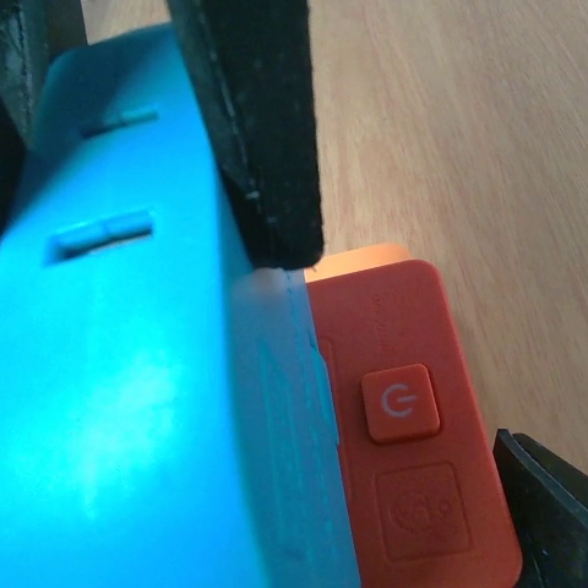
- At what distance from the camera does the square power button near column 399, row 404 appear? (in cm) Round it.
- It's 8 cm away.
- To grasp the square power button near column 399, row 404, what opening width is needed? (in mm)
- Approximately 12 mm.
